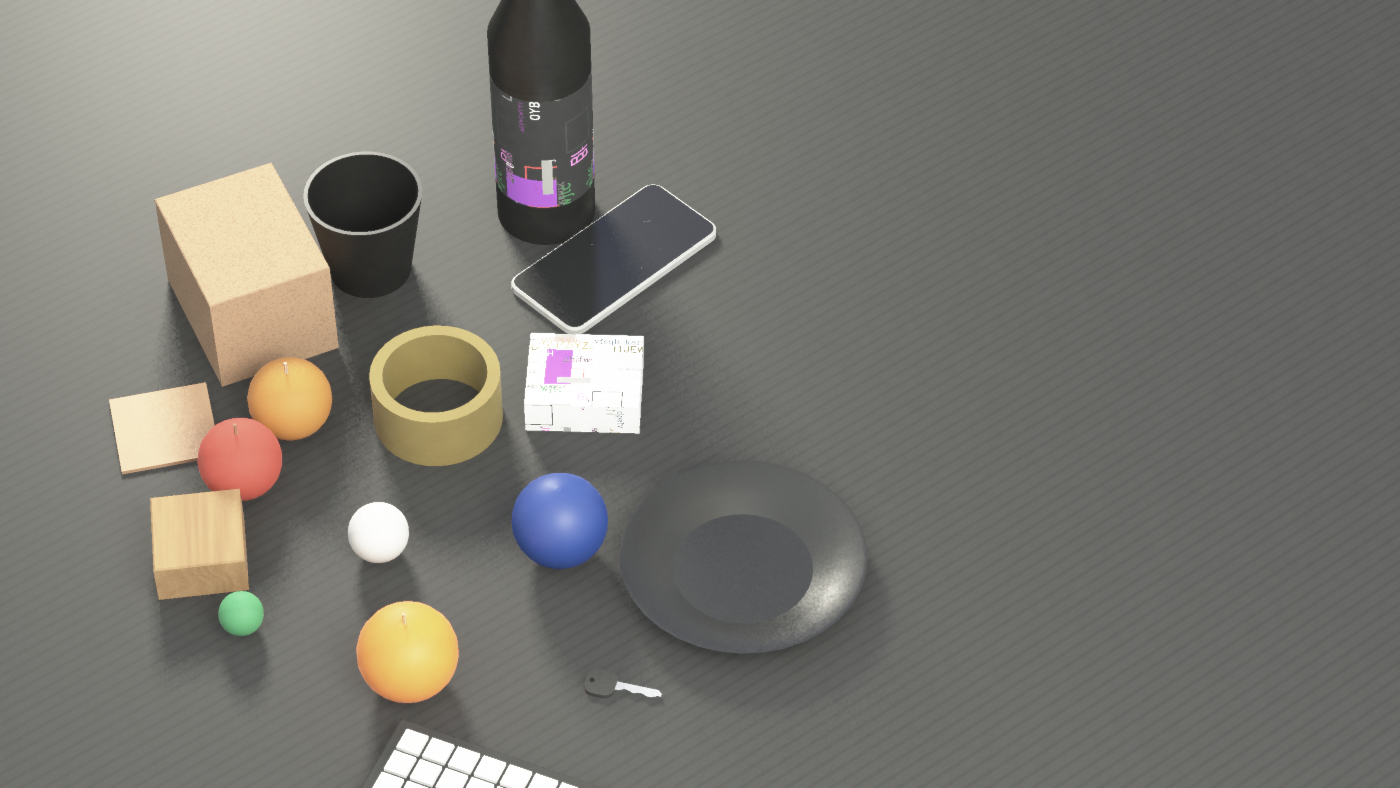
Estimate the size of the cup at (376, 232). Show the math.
Physical span ≈ 10.8 cm
Edge pixels: (348, 154), (397, 289)
Apparent span = √((397 − 348)² + (289 − 154)²) = 144 px
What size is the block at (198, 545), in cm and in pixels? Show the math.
Physical span ≈ 7.3 cm
Edge pixels: (193, 494), (204, 594)
Apparent span = √((204 − 193)² + (594 − 494)²) = 101 px
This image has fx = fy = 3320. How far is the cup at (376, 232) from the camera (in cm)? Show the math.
Distance from the camera = focal length × physical span / apparent span = 3320 × 10.8 / 144 = 249.0 cm
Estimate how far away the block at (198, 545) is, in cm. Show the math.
Distance from the camera = focal length × physical span / apparent span = 3320 × 7.3 / 101 = 240.0 cm
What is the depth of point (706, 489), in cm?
237.4
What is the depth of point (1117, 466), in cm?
240.7
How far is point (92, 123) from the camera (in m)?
2.643
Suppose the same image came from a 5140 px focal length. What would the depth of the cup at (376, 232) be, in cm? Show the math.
Distance from the camera = focal length × physical span / apparent span = 5140 × 10.8 / 144 = 385.5 cm
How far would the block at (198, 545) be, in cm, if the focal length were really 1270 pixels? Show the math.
Distance from the camera = focal length × physical span / apparent span = 1270 × 7.3 / 101 = 91.8 cm
